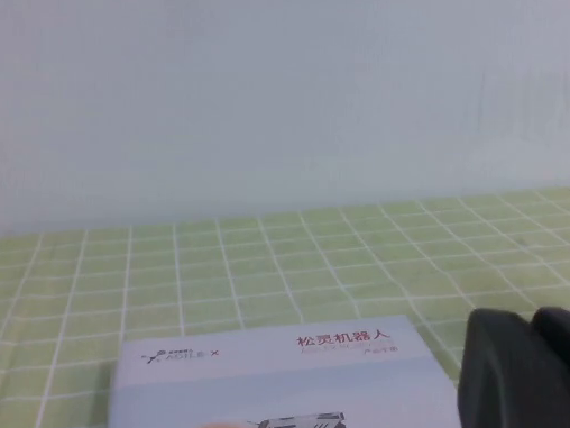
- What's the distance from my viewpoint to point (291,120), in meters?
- 0.77 meters.
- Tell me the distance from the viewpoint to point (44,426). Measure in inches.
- About 17 inches.
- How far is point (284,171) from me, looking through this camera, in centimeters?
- Approximately 79 centimeters.
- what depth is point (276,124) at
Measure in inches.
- 30 inches from the camera.
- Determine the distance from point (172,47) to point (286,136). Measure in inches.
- Around 6 inches.
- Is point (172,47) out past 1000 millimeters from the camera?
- No
